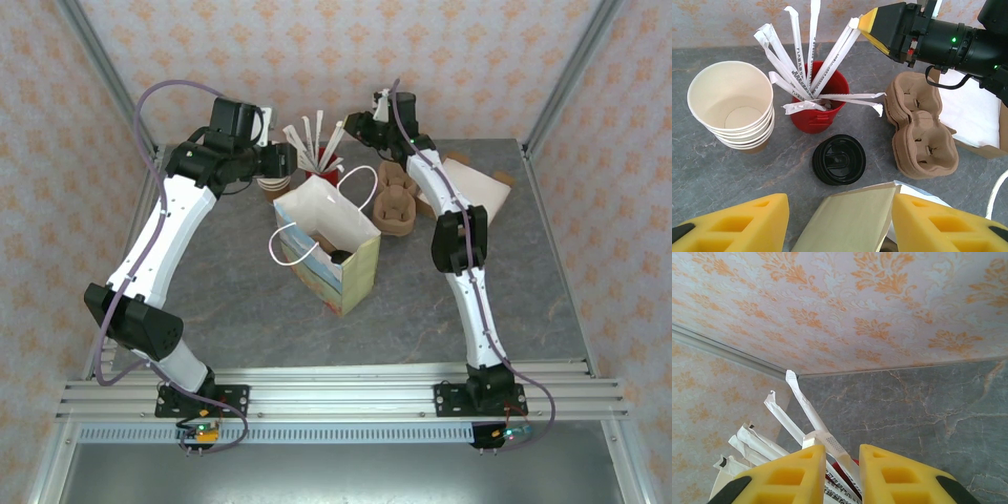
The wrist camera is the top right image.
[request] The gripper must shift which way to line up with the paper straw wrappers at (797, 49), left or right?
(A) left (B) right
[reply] (A) left
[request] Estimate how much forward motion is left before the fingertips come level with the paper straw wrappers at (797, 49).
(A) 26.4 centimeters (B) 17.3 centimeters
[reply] (A) 26.4 centimeters
